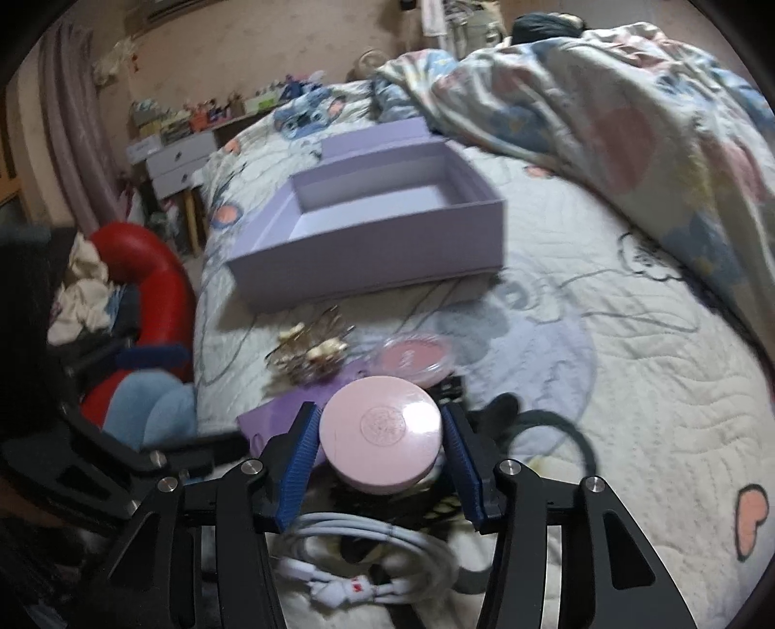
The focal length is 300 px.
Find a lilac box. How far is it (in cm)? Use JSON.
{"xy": [364, 245], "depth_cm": 20.6}
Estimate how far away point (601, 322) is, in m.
0.182
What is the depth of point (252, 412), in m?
0.153
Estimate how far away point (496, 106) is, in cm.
40.3
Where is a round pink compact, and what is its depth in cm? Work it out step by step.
Location: (380, 426)
Edge pixels: (319, 435), (441, 435)
Apparent size = 441 − 319 = 122 px
Actual size ≈ 4.6 cm
Depth = focal length × actual size / apparent size = 300 × 4.6 / 122 = 11.3 cm
